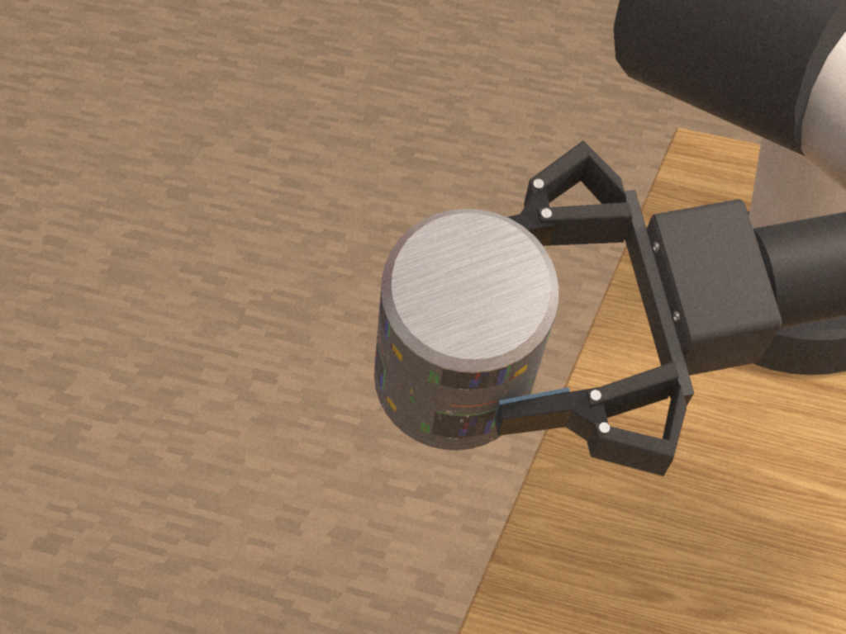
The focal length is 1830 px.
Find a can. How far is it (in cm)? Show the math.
Pixel: (461, 325)
Endpoints: (378, 322), (548, 336)
Apparent size = √((548 - 378)² + (336 - 322)²) = 171 px
Actual size ≈ 7.1 cm
Distance = focal length × actual size / apparent size = 1830 × 7.1 / 171 = 76.0 cm
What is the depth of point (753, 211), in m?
1.06
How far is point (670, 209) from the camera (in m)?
1.19
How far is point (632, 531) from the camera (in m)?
0.97
